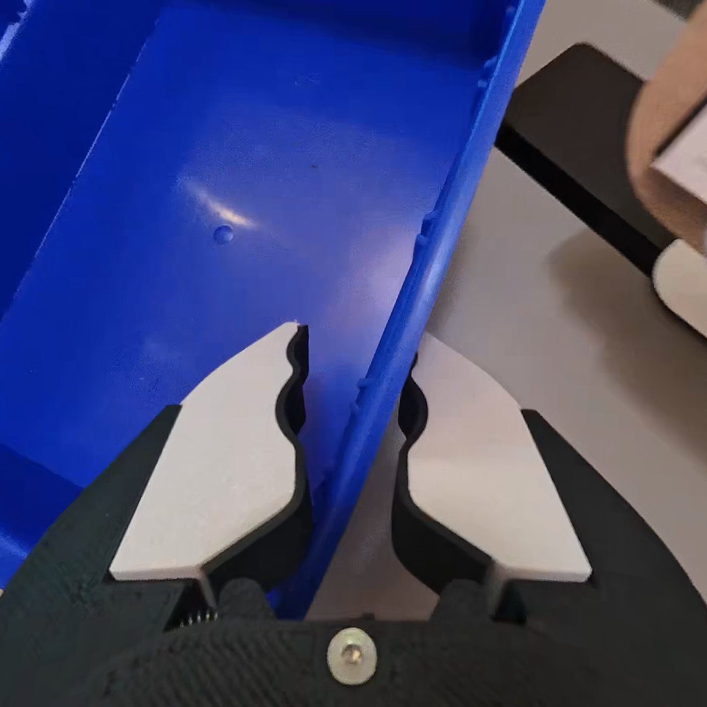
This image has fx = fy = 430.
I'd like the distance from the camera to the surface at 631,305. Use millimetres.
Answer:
277 millimetres
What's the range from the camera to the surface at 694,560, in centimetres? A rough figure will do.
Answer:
23 centimetres
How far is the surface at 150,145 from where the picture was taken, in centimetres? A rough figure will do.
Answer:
22 centimetres
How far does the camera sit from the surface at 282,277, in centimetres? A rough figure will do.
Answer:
20 centimetres
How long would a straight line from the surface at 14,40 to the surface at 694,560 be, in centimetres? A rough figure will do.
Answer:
41 centimetres
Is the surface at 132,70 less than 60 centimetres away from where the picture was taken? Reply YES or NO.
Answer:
YES
